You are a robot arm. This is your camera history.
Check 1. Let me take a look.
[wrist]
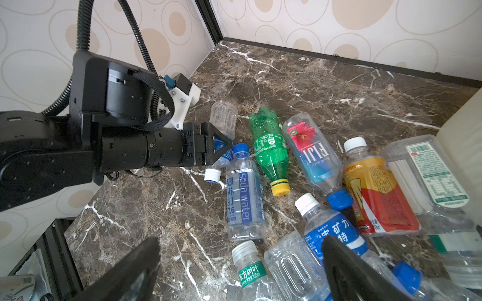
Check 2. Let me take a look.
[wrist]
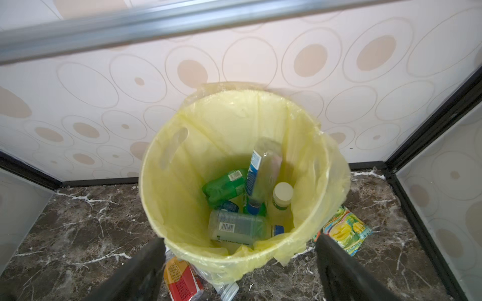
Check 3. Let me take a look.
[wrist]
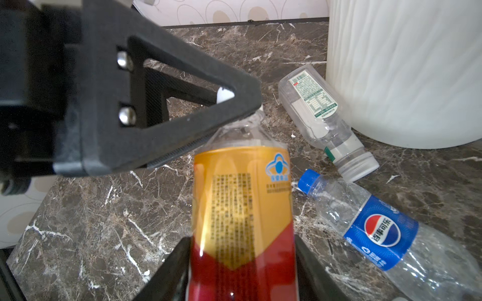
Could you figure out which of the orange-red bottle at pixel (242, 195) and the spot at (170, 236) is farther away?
the spot at (170, 236)
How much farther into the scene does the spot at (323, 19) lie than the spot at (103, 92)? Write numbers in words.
twenty-nine centimetres
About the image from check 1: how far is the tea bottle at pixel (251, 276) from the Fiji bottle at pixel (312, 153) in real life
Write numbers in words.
nineteen centimetres
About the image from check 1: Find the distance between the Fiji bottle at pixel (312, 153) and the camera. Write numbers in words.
twenty-seven centimetres
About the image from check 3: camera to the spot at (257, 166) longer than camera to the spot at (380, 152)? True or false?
false
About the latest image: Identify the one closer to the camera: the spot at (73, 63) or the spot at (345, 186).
the spot at (73, 63)
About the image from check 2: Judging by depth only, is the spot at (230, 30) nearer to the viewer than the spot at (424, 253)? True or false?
true
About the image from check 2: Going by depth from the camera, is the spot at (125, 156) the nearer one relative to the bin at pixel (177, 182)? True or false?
false
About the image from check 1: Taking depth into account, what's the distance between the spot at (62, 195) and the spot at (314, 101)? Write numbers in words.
sixty-nine centimetres
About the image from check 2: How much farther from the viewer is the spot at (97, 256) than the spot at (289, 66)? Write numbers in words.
fifteen centimetres
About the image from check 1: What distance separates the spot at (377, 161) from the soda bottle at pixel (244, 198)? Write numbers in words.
twenty centimetres
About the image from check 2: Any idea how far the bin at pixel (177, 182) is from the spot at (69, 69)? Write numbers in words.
twenty-nine centimetres
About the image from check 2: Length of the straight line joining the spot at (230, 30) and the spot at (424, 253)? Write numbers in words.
sixty-one centimetres
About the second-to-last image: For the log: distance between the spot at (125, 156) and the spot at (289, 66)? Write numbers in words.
fifty-four centimetres
